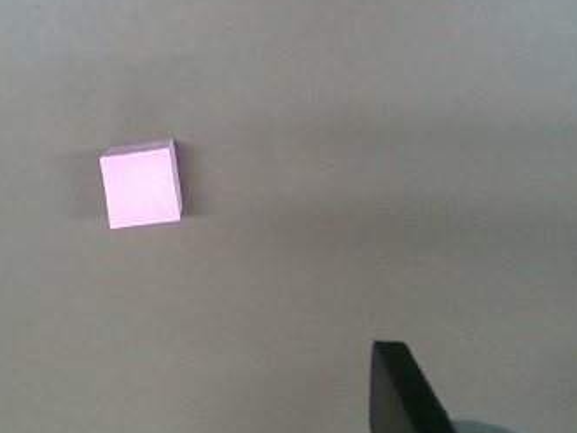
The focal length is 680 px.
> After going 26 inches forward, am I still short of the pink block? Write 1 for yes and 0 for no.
0
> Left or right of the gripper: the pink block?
left
